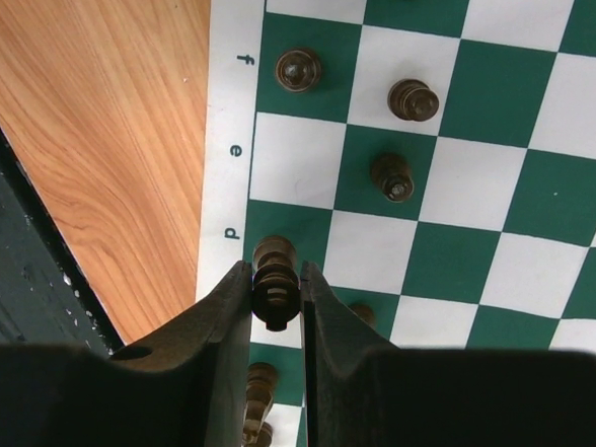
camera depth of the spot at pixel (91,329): 21.9 cm
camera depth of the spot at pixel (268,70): 16.8 cm
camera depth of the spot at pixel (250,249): 19.7 cm
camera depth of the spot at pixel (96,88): 17.4 cm
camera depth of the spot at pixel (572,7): 15.5 cm
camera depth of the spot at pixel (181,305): 21.1 cm
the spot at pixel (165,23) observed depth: 16.4 cm
